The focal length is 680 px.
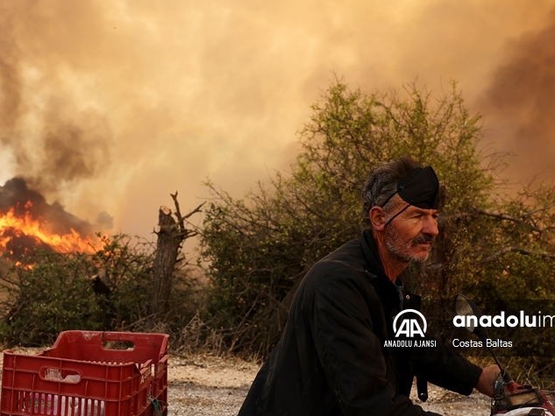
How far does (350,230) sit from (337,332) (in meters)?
8.45

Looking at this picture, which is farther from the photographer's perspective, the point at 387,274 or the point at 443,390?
the point at 443,390

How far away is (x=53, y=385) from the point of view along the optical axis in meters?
2.71

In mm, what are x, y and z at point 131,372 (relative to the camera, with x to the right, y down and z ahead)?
(-578, 652, 2704)

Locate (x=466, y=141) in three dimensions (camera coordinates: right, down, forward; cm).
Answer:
(306, -108, 1101)

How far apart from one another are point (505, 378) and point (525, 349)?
8278mm

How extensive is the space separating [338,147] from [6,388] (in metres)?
8.94

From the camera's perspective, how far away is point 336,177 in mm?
11210

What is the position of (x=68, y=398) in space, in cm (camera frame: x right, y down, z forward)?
(-83, 75, 272)

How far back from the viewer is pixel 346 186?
36.5 feet

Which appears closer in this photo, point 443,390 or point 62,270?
point 443,390

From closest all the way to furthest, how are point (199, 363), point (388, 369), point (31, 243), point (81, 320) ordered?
point (388, 369)
point (199, 363)
point (81, 320)
point (31, 243)

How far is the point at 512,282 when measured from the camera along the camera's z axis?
428 inches

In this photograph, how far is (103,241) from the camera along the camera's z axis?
12150 millimetres

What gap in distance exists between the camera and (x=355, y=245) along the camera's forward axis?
2708 millimetres

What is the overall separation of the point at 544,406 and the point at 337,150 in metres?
9.07

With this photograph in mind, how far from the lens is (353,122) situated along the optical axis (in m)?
11.1

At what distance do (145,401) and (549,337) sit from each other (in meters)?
8.88

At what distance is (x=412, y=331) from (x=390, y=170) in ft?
2.15

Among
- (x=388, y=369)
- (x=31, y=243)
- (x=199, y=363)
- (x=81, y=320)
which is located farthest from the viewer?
(x=31, y=243)

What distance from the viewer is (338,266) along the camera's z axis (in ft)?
8.18

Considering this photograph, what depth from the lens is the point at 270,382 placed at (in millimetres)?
2647
